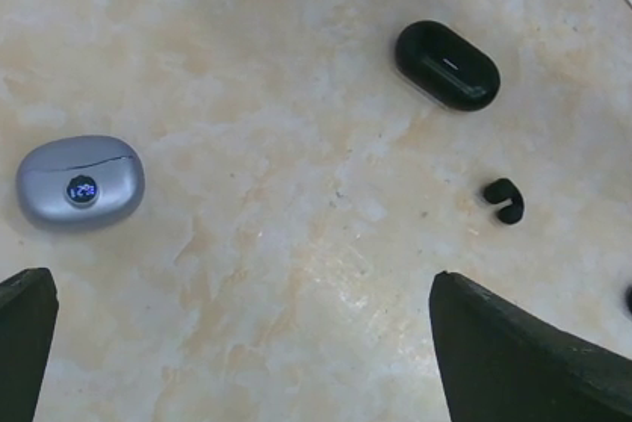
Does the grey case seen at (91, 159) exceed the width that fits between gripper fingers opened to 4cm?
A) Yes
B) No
A) Yes
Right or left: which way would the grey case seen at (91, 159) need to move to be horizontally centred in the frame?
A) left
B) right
B) right
